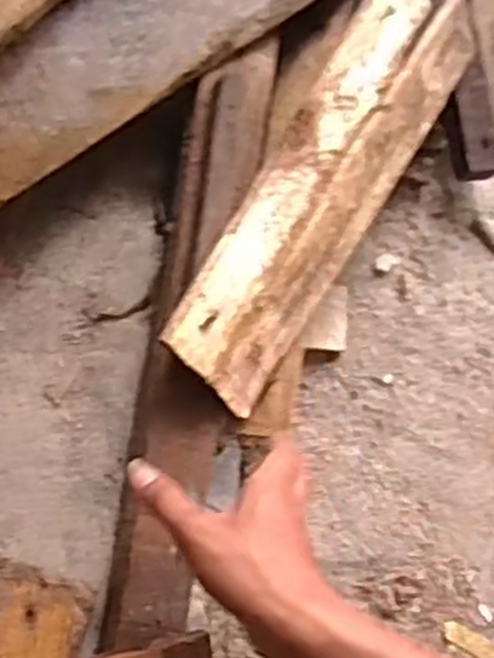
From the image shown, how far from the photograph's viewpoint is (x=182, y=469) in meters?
0.540

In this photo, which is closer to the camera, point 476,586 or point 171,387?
point 171,387

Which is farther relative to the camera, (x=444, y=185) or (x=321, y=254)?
(x=444, y=185)

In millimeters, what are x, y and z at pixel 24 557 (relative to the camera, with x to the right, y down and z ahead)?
(-142, 146, 536)

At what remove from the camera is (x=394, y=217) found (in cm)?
70.4

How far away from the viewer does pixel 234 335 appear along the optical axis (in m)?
0.554

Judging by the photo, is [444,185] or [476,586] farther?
[444,185]

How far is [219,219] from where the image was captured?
57.2cm

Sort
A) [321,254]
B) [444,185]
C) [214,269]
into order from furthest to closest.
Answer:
[444,185], [321,254], [214,269]

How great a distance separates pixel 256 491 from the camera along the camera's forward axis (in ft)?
1.574

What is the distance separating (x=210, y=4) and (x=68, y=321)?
22.6 cm

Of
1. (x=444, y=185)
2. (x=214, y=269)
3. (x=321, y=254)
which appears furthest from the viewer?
(x=444, y=185)

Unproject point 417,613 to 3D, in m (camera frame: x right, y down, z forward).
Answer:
(0.120, 0.203, 0.621)

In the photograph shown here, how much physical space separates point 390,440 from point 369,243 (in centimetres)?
14.9

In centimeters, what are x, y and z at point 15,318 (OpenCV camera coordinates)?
(-15.6, -0.7, 57.9)

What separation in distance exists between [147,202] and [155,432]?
0.173 meters

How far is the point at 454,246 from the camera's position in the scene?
71.0 cm

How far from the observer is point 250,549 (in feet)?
1.422

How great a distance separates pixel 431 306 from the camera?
2.268ft

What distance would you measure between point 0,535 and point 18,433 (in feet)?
0.224

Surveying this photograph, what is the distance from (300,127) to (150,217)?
0.114 m

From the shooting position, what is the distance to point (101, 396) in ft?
1.909

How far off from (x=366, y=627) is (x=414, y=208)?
385 mm
